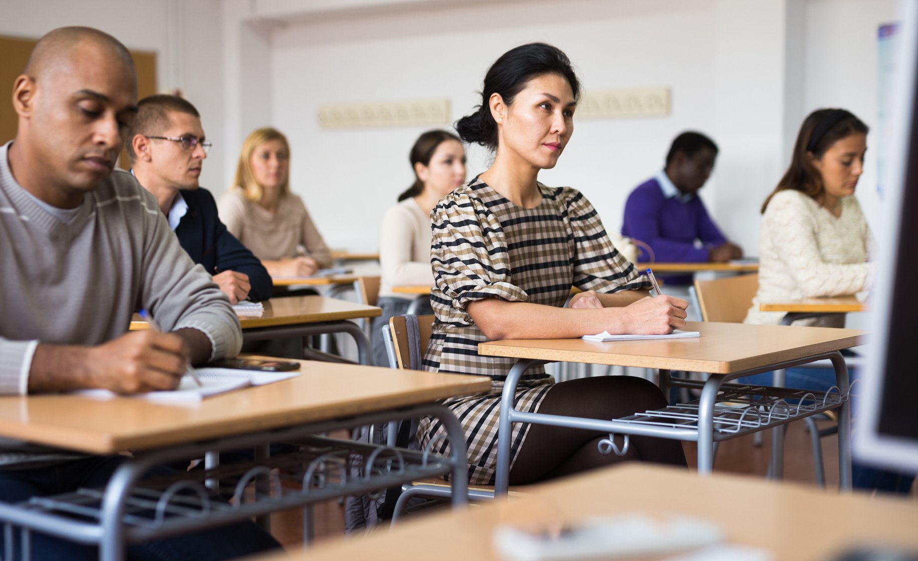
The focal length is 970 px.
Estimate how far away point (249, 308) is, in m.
2.573
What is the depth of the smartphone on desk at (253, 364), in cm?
156.3
